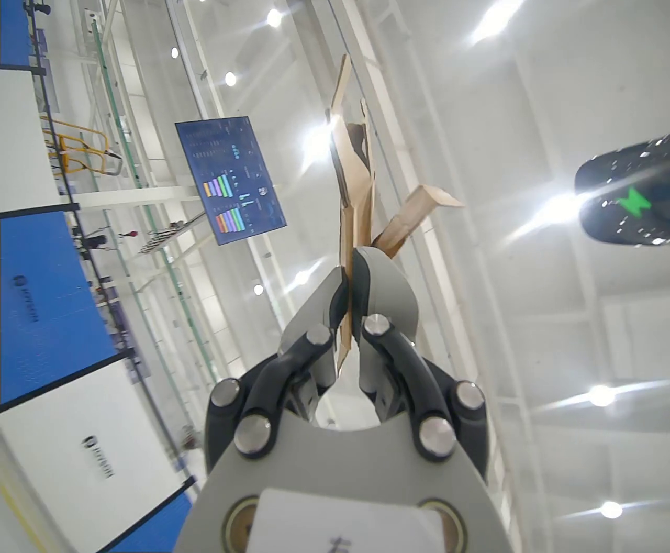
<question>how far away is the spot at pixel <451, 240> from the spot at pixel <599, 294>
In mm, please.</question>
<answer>2079 millimetres or so.</answer>
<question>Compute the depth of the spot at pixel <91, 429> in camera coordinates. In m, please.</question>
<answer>That's 1.897 metres.</answer>
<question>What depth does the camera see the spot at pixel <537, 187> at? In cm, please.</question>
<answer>I'd say 332.5 centimetres.</answer>
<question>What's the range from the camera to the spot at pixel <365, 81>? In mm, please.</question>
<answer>The spot at pixel <365, 81> sits about 3646 millimetres away.</answer>
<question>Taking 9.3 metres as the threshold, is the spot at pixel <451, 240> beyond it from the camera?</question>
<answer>No</answer>
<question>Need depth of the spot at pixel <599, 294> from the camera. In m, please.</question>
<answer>About 3.315 metres from the camera.</answer>
